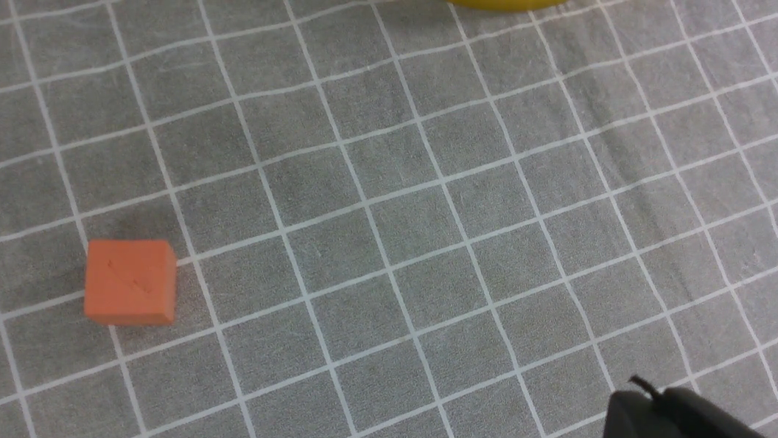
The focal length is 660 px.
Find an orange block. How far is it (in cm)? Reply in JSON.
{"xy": [131, 282], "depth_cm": 31.0}
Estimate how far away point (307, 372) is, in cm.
35.0
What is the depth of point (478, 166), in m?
0.398
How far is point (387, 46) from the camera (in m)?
0.404
